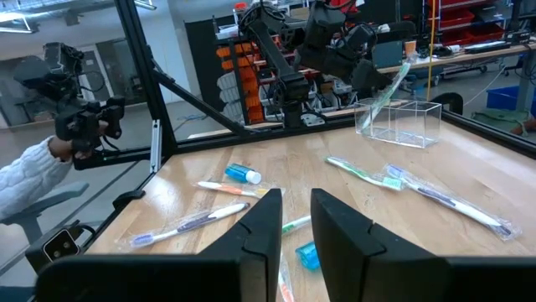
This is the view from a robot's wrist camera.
Operator: Looking down the gripper's axis, how far ahead of the tips is the white cap near x=254, y=177? A rough figure will do.
Robot: Something like 37 centimetres.
Operator: To grab the toothbrush near x=146, y=239, do I steer left or right?
Robot: Hmm, left.
Operator: How much more must the gripper move forward for its fingers to be level with the toothbrush near x=146, y=239? A rough figure will do.
Robot: 23 centimetres ahead.
Operator: How far left or right of the fingertips is the white cap near x=254, y=177? A rough figure will do.
Robot: Something like 4 centimetres left.
Operator: On the wrist camera, does the arm need to shift up or down to be pointed dead at the toothbrush near x=146, y=239?
Robot: Go down to aim at the toothbrush near x=146, y=239.
